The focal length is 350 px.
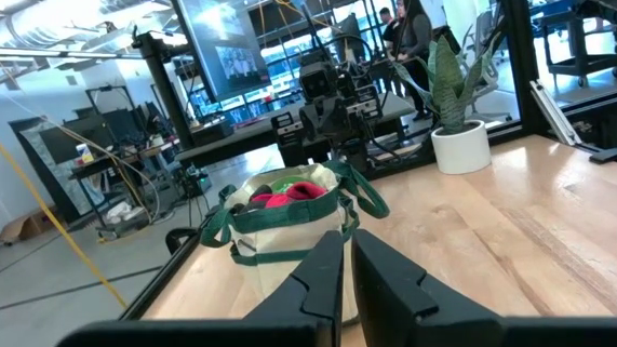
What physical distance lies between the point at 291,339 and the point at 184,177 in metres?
4.963

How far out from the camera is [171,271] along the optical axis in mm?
619

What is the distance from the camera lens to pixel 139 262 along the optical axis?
10.589 feet

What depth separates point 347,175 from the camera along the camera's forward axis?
0.370m

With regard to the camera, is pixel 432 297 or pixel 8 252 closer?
pixel 432 297

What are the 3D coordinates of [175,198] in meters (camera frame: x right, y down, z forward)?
(-1.762, 0.331, 4.637)

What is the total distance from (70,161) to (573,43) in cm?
546.9

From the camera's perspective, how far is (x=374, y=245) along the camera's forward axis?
0.298 ft

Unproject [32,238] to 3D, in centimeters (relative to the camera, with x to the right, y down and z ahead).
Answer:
(-421.3, 99.2, 528.9)

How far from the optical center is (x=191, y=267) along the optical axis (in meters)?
0.626

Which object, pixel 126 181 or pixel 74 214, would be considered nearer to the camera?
pixel 126 181

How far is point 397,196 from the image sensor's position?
2.068 feet

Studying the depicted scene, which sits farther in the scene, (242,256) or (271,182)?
(271,182)

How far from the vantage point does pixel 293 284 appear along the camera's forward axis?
70 millimetres

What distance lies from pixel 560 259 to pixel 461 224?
0.440 feet

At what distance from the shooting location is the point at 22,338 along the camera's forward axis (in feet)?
8.118

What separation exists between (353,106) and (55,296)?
3.569 m

